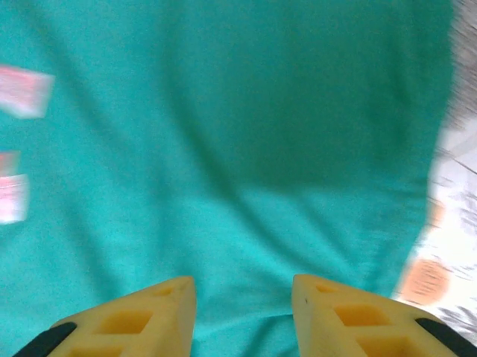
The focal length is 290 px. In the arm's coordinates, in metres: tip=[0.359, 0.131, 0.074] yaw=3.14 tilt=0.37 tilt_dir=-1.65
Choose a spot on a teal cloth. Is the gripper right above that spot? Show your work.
Teal cloth: pixel (239, 145)
Spot straight below the gripper: (239, 237)
Gap right in the picture: about 0.001 m
Gap up in the picture: about 0.049 m
Picture right, in the arm's axes = (cos(yaw), sin(yaw)) = (cos(3.14), sin(3.14)) = (-1.000, 0.002)
Picture up, in the arm's axes = (-sin(yaw), cos(yaw)) = (-0.002, -1.000)
Move = gap right * picture right + gap up * picture up = 0.001 * (-1.000, 0.002) + 0.049 * (-0.002, -1.000) = (-0.001, -0.049) m
Goal = tip + move = (0.359, 0.131) + (-0.001, -0.049) = (0.358, 0.082) m
Length of the move = sqrt((-0.001)^2 + (-0.049)^2) = 0.049 m
Lined up (within 0.02 m)? 0.049 >= 0.02, so no
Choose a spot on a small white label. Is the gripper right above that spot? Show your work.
Small white label: pixel (13, 186)
Spot straight below the gripper: (239, 237)
Gap right in the picture: about -0.116 m
Gap up in the picture: about 0.030 m
Picture right, in the arm's axes = (cos(yaw), sin(yaw)) = (cos(3.14), sin(3.14)) = (-1.000, 0.002)
Picture up, in the arm's axes = (-sin(yaw), cos(yaw)) = (-0.002, -1.000)
Move = gap right * picture right + gap up * picture up = -0.116 * (-1.000, 0.002) + 0.030 * (-0.002, -1.000) = (0.116, -0.030) m
Goal = tip + move = (0.359, 0.131) + (0.116, -0.030) = (0.475, 0.101) m
Length of the move = sqrt(0.116^2 + (-0.030)^2) = 0.120 m
Lined up (within 0.02 m)? 0.120 >= 0.02, so no
